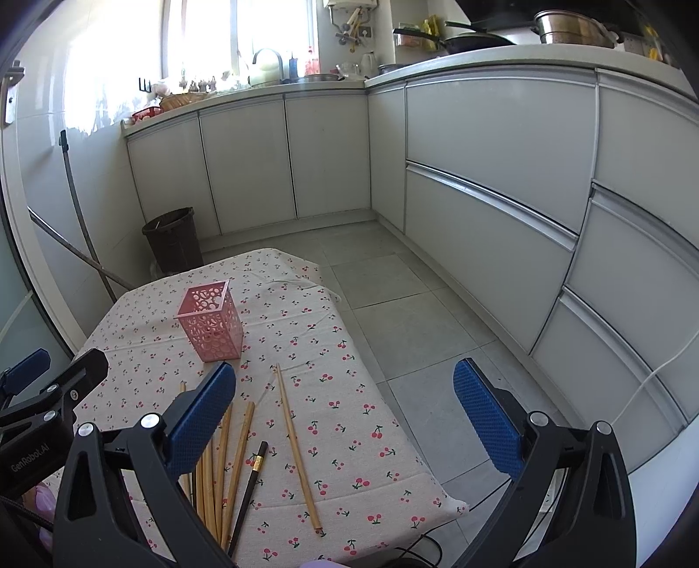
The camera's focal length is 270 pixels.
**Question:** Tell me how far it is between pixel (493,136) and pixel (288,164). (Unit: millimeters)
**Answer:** 947 millimeters.

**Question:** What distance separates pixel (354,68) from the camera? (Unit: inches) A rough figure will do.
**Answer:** 49 inches.

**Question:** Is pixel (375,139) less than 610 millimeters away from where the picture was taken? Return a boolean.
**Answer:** False

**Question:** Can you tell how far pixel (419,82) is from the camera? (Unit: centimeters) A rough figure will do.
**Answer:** 67 centimeters.

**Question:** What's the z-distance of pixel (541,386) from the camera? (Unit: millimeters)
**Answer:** 539 millimeters.

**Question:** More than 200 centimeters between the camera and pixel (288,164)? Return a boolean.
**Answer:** False

